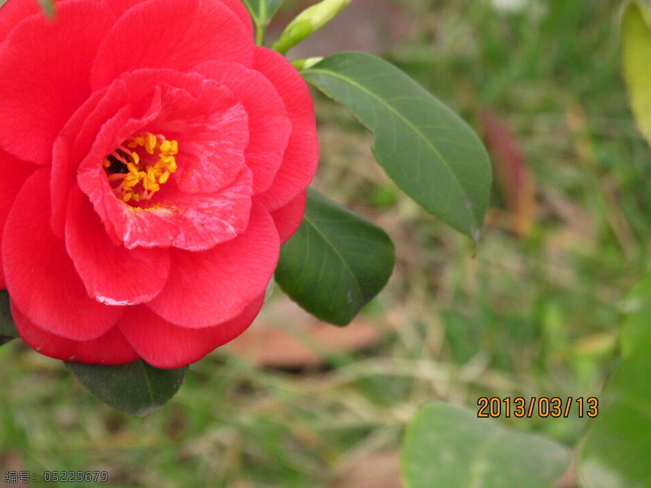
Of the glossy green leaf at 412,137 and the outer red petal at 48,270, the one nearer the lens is the outer red petal.
